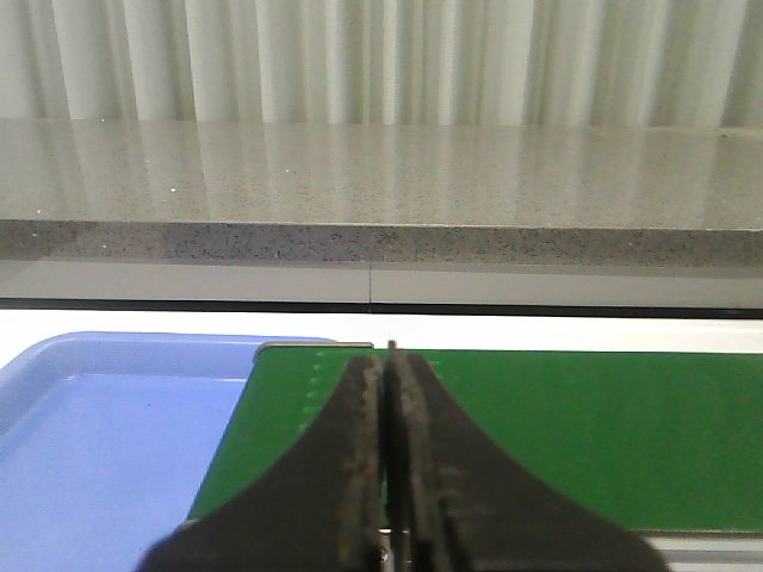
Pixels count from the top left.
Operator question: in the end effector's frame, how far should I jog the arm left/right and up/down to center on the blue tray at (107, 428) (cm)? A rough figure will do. 19 cm to the left, then 18 cm down.
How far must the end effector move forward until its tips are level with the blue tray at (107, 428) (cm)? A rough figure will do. ~25 cm.
